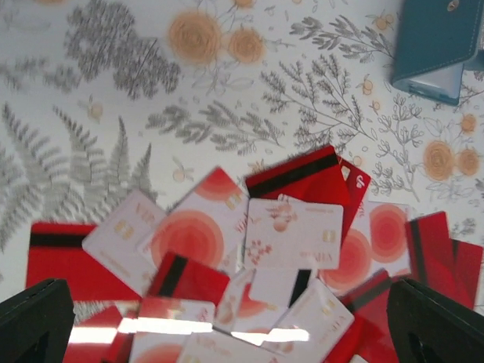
Suppose the card holder at pixel [438, 51] gets flicked horizontally so it crosses the whole picture before leaving. Does it go right or left?

left

If you stood in front of the camera looking at it, would the card holder at pixel [438, 51] be on your right?

no

If only the white VIP card at pixel [111, 241] can be moved, which way, left or right, should it go in the camera image to line up with the gripper?

right

